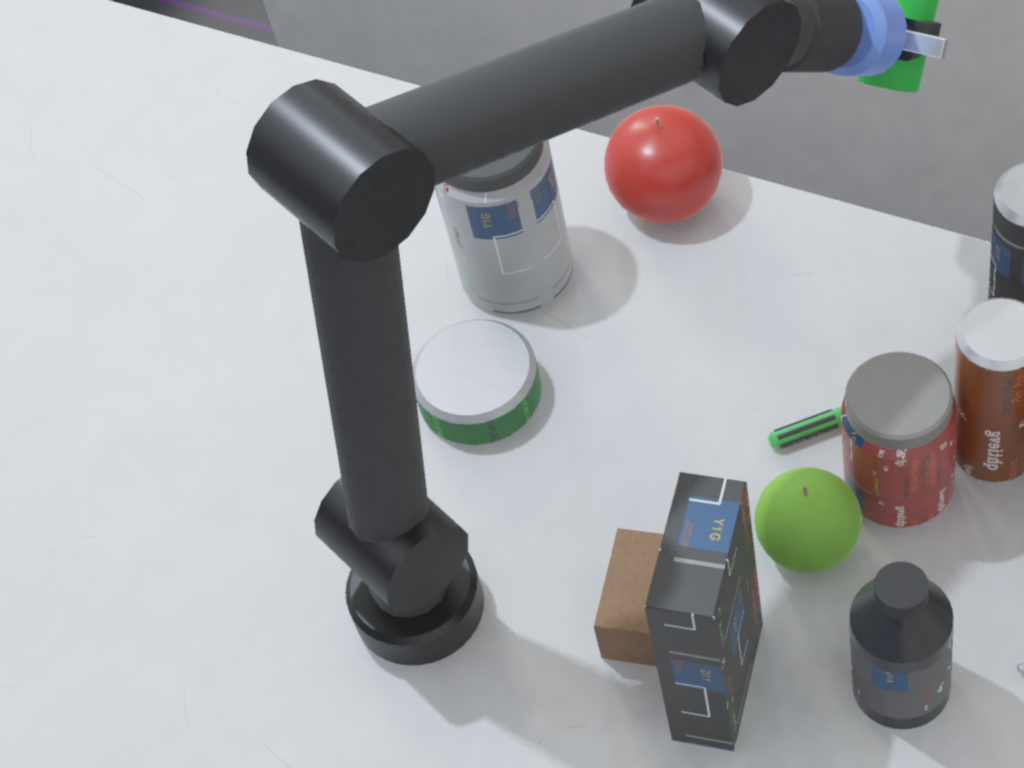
Seen from the camera, which is farther off, the box seen at x=705, y=610 or the jar seen at x=509, y=231?

The jar.

Estimate depth: point x=623, y=213.

5.0 ft.

Please tell me the depth of point x=346, y=125 as seen from the camera.

3.4 ft.

Please tell me the depth of the can seen at x=990, y=390 as seen from the camera.

4.2 ft.

What is the depth value of the screwdriver seen at x=805, y=429?

4.5 ft.

If I drew a straight line from the jar seen at x=509, y=231 to the box seen at x=705, y=610, how long would it be?

1.2 ft.

Work out how far point x=395, y=176 is from the can seen at x=990, y=390.

1.4 ft.

